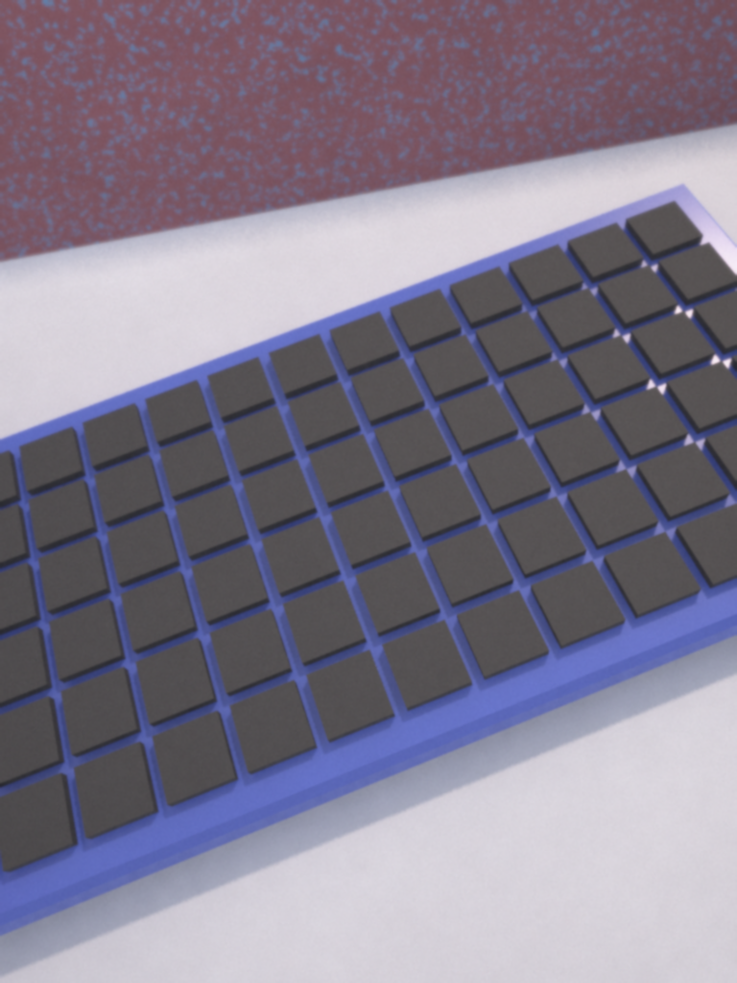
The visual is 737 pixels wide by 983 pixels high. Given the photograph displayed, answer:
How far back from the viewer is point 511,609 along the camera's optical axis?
0.193 meters

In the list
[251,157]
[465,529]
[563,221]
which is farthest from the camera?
[251,157]

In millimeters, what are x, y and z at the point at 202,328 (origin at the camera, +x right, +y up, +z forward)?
(-55, 53, 270)

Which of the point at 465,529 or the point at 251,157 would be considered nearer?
the point at 465,529

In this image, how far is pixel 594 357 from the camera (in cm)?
22.3

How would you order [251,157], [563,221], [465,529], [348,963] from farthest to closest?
[251,157] > [563,221] > [465,529] > [348,963]

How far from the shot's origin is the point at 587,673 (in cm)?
18.6

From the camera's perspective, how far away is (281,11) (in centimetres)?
35.0

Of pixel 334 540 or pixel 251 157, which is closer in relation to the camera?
pixel 334 540

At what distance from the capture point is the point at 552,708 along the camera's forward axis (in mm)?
194

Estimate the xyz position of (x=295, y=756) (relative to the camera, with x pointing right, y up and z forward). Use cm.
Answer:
(-1.7, -6.0, 18.6)

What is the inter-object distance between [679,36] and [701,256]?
21.0 cm

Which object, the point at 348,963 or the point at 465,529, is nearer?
the point at 348,963

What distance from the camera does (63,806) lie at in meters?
0.185

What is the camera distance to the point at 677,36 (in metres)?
0.380

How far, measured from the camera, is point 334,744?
186 mm

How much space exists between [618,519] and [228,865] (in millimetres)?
123

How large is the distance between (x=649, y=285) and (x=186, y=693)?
0.166 meters

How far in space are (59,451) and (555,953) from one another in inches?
6.96

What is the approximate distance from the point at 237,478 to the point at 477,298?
8.7 cm

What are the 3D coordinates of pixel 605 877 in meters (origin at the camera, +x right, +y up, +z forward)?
(0.051, -0.084, 0.179)

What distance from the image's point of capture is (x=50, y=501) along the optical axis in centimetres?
22.4

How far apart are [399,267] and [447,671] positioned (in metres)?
0.142
